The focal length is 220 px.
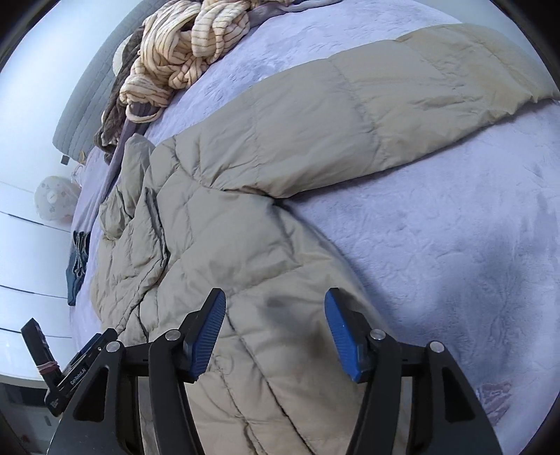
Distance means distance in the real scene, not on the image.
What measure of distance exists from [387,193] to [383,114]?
63 millimetres

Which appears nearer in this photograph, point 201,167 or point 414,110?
point 414,110

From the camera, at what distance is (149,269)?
0.242 metres

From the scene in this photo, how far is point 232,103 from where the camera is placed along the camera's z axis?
0.215 meters

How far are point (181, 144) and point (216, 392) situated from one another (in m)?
0.297

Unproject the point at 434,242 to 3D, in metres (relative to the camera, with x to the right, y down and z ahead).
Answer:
(0.109, 0.002, 0.117)

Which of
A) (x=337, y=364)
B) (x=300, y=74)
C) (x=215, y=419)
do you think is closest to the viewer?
(x=337, y=364)

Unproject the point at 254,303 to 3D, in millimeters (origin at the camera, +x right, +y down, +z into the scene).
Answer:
(-14, 46, 148)

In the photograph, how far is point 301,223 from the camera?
0.159 meters

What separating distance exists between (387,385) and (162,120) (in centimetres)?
63.0

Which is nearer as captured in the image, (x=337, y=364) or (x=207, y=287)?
(x=337, y=364)

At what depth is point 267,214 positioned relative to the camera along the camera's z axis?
0.522ft

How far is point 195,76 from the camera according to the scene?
0.395 m

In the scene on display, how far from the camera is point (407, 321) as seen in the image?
0.115 meters

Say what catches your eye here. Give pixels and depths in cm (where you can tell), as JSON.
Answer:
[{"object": "grey headboard", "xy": [87, 104]}, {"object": "lavender bedspread", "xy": [455, 245], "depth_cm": 10.7}]

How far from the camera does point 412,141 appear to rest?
12.2 cm

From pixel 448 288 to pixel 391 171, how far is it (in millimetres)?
96

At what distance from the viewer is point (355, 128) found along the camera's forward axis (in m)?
0.137
